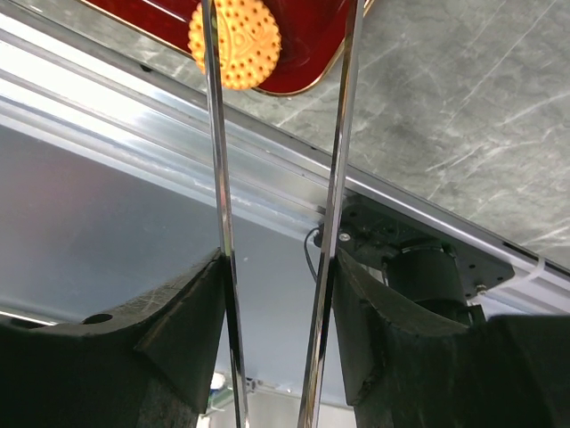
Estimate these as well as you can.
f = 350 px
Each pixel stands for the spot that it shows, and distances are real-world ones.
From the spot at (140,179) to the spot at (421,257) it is 24.8 cm.
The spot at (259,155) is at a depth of 26.7 cm.
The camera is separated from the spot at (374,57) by 20.7 cm.
